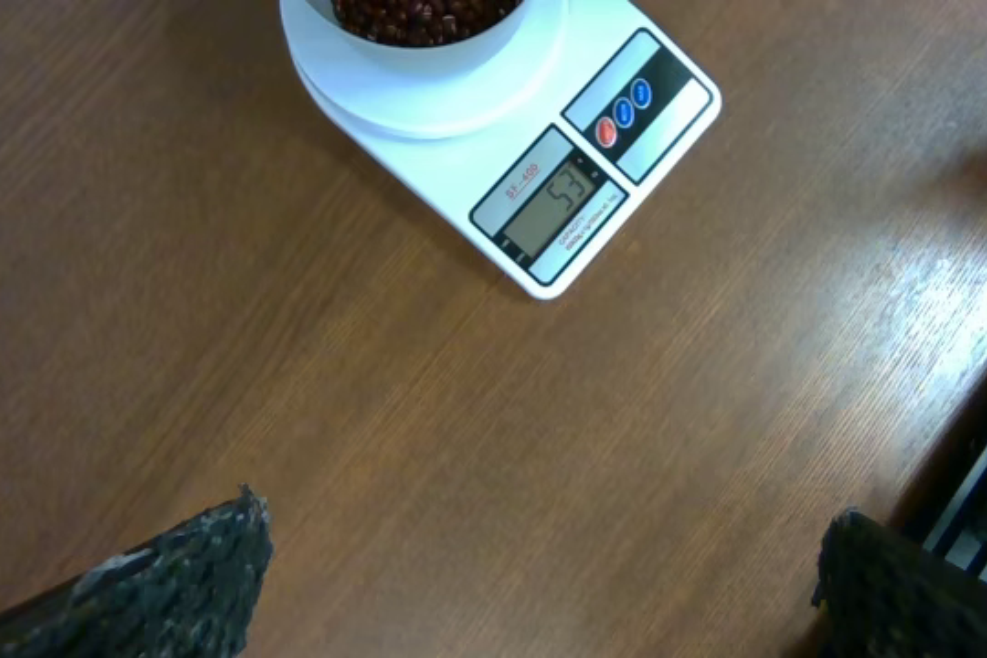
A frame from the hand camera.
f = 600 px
- distance from fingertips to the scale near (530,121): 26 cm
